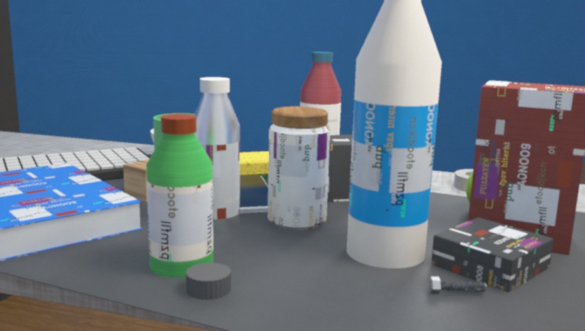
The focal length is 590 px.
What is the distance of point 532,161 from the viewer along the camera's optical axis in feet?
1.887

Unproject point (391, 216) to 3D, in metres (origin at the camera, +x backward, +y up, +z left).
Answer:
(-0.527, -0.046, -0.089)

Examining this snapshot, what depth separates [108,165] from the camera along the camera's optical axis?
817 millimetres

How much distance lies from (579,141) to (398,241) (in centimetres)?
19.9

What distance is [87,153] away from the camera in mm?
892

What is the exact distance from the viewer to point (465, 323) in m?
0.442

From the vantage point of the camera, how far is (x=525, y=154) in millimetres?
577

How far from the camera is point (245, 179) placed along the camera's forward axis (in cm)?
79.4

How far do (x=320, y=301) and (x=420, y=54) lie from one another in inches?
8.77

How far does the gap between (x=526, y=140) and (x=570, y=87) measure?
7.1 centimetres

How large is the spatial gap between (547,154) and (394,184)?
167 millimetres

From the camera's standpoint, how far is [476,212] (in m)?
0.609

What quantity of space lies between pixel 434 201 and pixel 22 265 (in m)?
0.480

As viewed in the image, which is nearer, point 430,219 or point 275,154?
point 275,154

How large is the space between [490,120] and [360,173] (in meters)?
0.153

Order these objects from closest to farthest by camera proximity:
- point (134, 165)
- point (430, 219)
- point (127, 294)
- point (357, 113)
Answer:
point (127, 294), point (357, 113), point (430, 219), point (134, 165)

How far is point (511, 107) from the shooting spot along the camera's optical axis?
1.879 feet

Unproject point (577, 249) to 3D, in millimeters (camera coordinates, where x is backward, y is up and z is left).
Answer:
(-595, -86, -290)

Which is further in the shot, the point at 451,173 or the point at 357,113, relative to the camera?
the point at 451,173

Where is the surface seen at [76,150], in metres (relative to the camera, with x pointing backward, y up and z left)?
(-0.978, 0.025, 0.360)

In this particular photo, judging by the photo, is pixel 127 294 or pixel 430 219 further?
pixel 430 219

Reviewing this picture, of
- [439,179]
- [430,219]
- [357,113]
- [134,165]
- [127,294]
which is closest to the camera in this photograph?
[127,294]

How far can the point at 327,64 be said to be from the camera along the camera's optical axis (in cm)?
83.0
